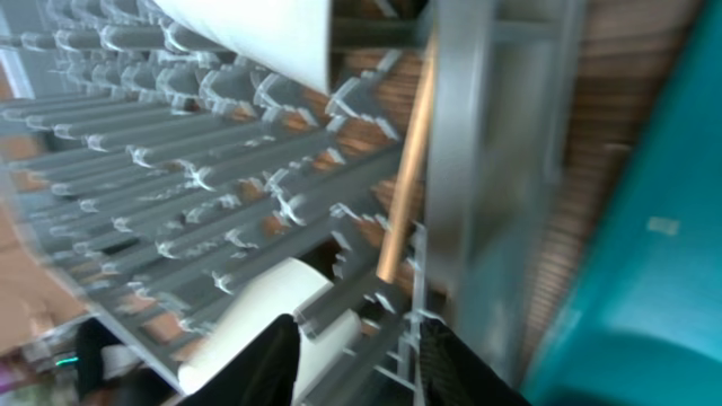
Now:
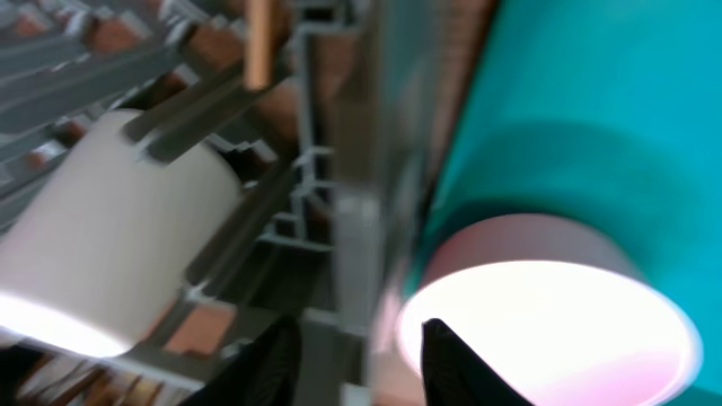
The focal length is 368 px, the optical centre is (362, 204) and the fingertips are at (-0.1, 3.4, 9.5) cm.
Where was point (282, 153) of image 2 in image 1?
[398, 310]
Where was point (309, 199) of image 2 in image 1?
[414, 348]
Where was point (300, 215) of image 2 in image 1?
[405, 358]
